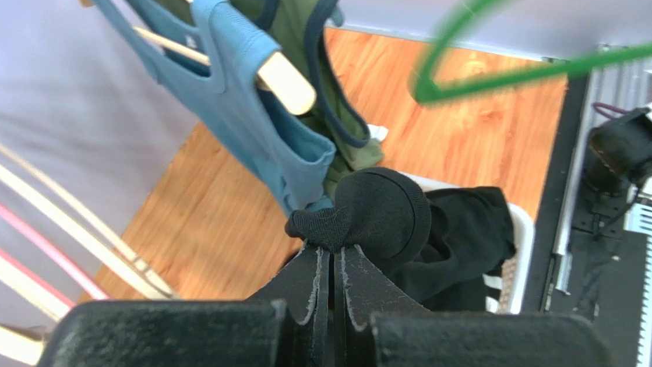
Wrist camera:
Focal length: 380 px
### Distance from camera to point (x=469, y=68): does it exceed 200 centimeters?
No

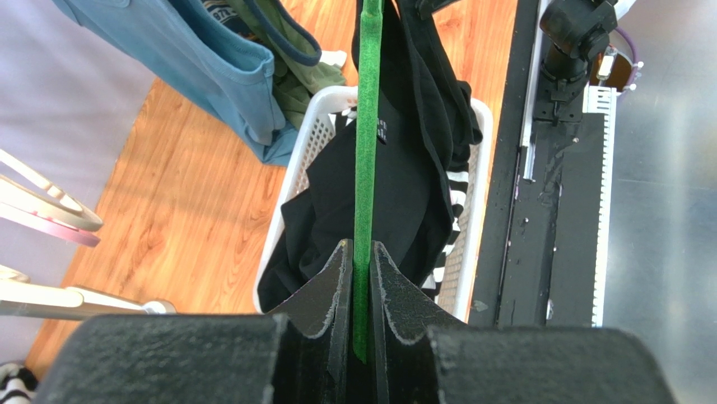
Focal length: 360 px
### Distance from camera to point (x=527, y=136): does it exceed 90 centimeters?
No

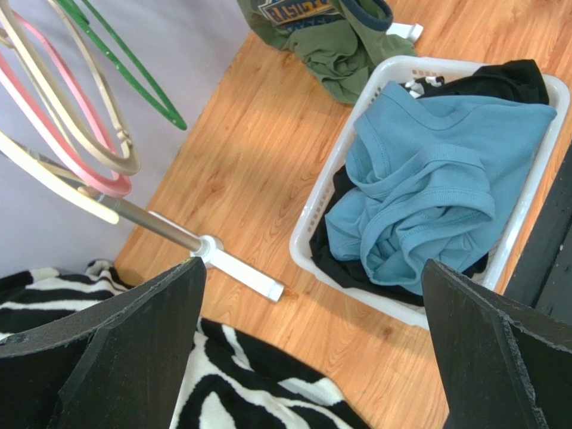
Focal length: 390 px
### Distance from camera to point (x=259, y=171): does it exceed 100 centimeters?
No

